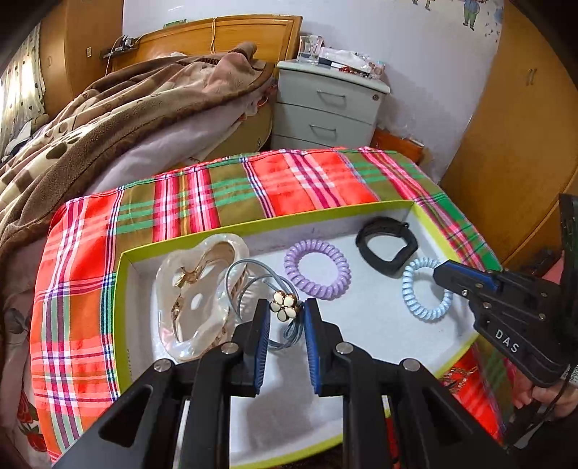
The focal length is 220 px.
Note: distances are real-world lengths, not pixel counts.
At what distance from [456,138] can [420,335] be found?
136.5 centimetres

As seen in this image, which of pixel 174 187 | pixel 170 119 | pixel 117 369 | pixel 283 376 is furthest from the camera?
pixel 170 119

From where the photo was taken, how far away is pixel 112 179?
28.7 centimetres

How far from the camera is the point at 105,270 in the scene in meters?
0.149

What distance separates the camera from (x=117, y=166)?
0.958ft

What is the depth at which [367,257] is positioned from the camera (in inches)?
7.20

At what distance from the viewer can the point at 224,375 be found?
65 mm

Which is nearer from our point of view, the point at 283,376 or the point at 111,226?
the point at 283,376

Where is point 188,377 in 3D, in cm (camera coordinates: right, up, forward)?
(-3.6, -4.7, 6.6)

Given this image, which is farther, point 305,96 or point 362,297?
point 305,96

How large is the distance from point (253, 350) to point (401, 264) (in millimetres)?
151

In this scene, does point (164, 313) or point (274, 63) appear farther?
point (274, 63)

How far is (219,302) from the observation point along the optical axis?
0.380 feet

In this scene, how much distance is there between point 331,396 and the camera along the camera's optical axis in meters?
0.067

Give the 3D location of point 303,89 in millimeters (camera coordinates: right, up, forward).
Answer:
(64, 559, 636)

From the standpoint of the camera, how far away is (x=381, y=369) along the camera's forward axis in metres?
0.068

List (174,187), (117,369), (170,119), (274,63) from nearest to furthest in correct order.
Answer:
(117,369) → (174,187) → (170,119) → (274,63)

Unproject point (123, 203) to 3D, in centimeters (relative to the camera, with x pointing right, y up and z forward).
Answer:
(-17.6, 4.9, 19.2)

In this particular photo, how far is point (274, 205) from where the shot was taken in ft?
0.698

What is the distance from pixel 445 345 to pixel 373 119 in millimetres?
776

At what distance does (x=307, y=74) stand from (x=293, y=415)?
84.8 cm

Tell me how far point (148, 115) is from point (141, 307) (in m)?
0.431

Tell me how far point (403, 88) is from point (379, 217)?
45.44 inches
